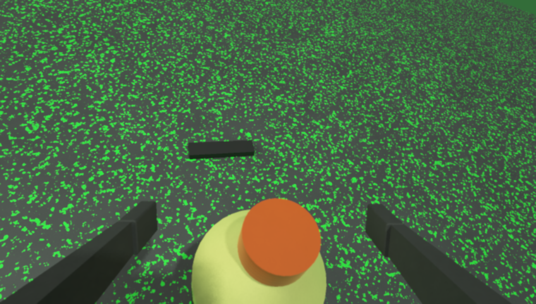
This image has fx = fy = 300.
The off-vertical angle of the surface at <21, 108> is 90°.
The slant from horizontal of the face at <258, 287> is 55°.
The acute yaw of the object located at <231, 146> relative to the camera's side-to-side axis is 13°.
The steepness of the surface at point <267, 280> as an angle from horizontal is 90°.
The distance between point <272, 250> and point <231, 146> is 20.1 cm.
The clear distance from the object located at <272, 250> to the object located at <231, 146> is 10.7 cm.
